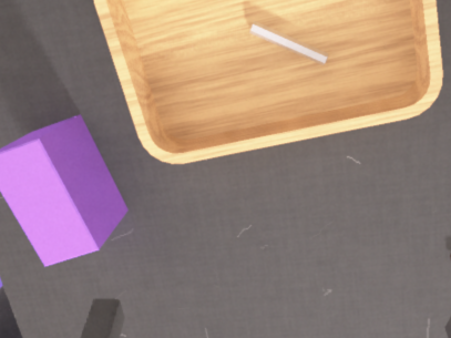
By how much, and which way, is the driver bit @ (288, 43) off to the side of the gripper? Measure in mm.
Right 4 mm
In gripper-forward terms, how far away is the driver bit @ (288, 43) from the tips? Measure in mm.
Roughly 150 mm
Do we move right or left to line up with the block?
Left
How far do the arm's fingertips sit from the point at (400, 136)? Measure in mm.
Roughly 160 mm
